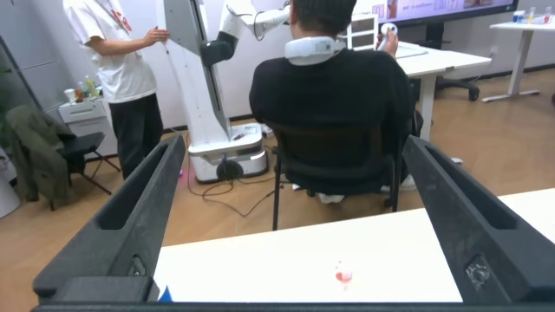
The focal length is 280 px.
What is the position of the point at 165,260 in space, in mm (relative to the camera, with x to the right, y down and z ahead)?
(-212, 209, 552)

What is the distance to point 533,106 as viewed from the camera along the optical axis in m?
2.522

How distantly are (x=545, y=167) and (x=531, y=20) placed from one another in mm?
1411

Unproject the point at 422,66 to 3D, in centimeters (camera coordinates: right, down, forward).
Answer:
(86.2, -50.8, 159.5)

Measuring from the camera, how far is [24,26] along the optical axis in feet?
7.964

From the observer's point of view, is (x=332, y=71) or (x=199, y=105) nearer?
(x=332, y=71)

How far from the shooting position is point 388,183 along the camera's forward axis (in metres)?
1.199

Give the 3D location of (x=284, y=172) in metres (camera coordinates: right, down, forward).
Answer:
(0.058, 0.079, 1.297)

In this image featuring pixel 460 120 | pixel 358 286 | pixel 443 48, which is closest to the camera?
pixel 358 286

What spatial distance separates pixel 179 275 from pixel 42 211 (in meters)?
2.325

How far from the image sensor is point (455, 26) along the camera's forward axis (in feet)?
9.935

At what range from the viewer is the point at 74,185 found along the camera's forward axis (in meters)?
2.484

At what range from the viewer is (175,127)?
11.157 ft

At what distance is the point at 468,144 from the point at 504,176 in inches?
17.74

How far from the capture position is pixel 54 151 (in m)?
2.024

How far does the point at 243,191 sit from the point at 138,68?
1.071 meters

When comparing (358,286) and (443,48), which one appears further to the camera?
(443,48)

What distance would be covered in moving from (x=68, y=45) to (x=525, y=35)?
14.297ft

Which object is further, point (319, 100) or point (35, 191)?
point (35, 191)

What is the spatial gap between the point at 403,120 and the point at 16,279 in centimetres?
215.4

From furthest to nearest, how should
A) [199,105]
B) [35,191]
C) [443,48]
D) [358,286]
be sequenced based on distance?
1. [443,48]
2. [35,191]
3. [199,105]
4. [358,286]

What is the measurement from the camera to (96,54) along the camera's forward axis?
1658mm

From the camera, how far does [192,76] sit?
185.4cm
